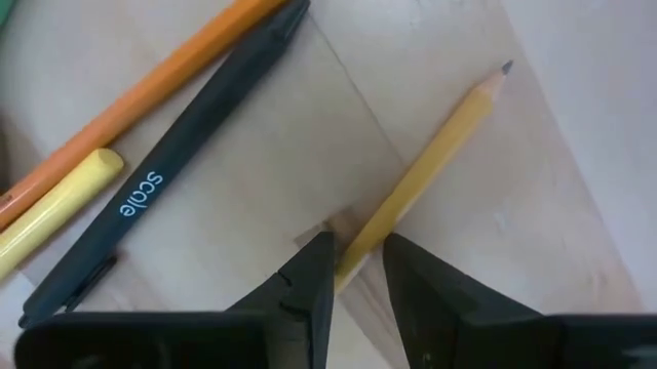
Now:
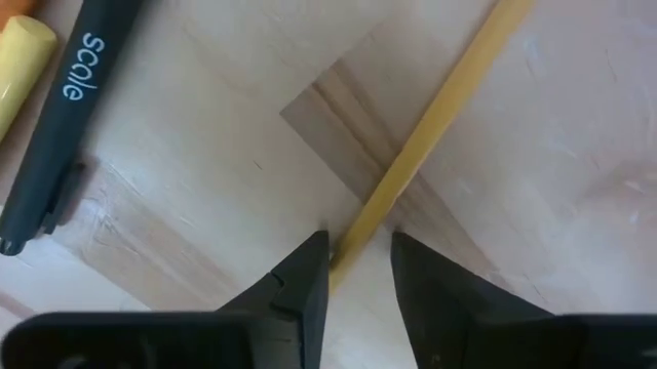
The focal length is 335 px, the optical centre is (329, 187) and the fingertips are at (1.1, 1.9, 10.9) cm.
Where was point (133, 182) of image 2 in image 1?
[155, 276]
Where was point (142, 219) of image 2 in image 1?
[154, 302]
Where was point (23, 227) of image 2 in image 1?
[50, 304]
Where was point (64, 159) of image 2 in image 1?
[102, 255]
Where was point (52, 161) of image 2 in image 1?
[95, 254]
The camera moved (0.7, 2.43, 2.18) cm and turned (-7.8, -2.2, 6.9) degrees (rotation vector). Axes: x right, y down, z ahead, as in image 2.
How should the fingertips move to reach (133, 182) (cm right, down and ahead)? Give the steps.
Same point in image 1: (155, 276)
Lens distortion: small
Without the rotation = (155, 276) rotated by (7.8, 2.2, -6.9) degrees = (184, 246)
Shift in y = 246 − 182 = 64 px
Pixels from centre = 246 − 187 = 59 px
Depth = (focal length × move down − pixels from centre × move ahead) ÷ shift = (335 × 2.43 − 59 × 2.18) ÷ 64 = (814.05 − 128.62) ÷ 64 = 685.43 ÷ 64 = 10.7 cm
Right of the camera = (x − centre x) × depth ÷ focal length = (133 − 329) × 10.7 ÷ 335 = -6.3 cm
Down from the camera = (y − centre y) × depth ÷ focal length = (182 − 187) × 10.7 ÷ 335 = -0.2 cm
Offset = (right, down, depth) − fingertips = (-6.3, -0.2, 10.7) − (1.1, 1.9, 10.9) = (-7.4, -2.1, -0.2) cm
Between the fingers? no
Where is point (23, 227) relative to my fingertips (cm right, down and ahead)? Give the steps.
Same point in image 1: (50, 304)
Lens distortion: small
Without the rotation = (50, 304) rotated by (7.8, 2.2, -6.9) degrees = (94, 282)
Shift in x = 94 − 23 = 71 px
Pixels from centre = 94 − 329 = -235 px
Depth = (focal length × move right − pixels from centre × move ahead) ÷ shift = (335 × 0.7 − (-235) × 2.18) ÷ 71 = (234.5 − (-512.3)) ÷ 71 = 746.8 ÷ 71 = 10.5 cm
Right of the camera = (x − centre x) × depth ÷ focal length = (23 − 329) × 10.5 ÷ 335 = -9.6 cm
Down from the camera = (y − centre y) × depth ÷ focal length = (227 − 187) × 10.5 ÷ 335 = 1.3 cm
Offset = (right, down, depth) − fingertips = (-9.6, 1.3, 10.5) − (1.1, 1.9, 10.9) = (-10.7, -0.6, -0.4) cm
Between the fingers? no
